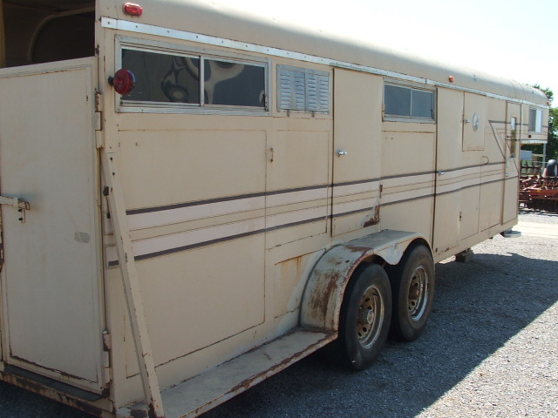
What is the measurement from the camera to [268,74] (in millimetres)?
3861

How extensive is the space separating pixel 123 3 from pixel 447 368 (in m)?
3.67

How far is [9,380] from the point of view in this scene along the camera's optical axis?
11.4 feet

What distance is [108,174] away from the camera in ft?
9.39

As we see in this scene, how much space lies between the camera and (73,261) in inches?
122

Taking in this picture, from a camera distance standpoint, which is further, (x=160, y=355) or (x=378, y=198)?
(x=378, y=198)

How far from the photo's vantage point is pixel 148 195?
3.10 metres

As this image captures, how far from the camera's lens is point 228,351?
367cm

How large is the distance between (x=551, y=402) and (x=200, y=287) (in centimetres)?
270

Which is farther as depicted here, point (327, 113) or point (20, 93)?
point (327, 113)

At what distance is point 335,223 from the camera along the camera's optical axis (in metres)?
4.69

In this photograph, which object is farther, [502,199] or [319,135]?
[502,199]

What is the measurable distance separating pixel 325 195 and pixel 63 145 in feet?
6.87

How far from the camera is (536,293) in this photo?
281 inches

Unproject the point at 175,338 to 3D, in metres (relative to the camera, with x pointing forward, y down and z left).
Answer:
(3.30, 0.73, 0.58)

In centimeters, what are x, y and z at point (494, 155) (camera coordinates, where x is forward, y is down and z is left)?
(772, -70, -283)

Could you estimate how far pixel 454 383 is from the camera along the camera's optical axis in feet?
14.8

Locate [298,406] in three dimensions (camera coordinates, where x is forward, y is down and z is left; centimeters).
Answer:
(404, 136, -14)

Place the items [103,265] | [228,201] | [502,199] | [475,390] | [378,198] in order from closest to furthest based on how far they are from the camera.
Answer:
[103,265], [228,201], [475,390], [378,198], [502,199]

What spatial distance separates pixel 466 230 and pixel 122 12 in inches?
207

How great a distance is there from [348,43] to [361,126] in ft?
2.23

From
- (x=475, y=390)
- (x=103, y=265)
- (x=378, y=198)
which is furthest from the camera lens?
(x=378, y=198)

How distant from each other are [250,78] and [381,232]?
218cm
